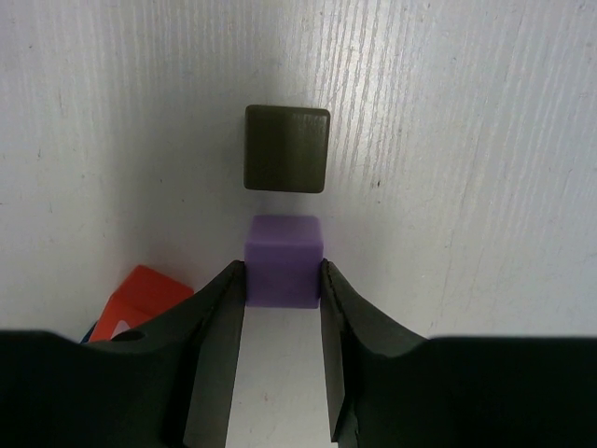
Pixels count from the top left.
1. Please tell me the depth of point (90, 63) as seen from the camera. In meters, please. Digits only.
0.141
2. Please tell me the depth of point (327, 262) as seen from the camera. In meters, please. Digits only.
0.143
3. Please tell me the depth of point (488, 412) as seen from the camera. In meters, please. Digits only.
0.030
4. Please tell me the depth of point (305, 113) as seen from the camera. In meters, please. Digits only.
0.123
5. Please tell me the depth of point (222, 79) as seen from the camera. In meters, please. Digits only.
0.145
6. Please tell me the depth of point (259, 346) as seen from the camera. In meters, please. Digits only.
0.187
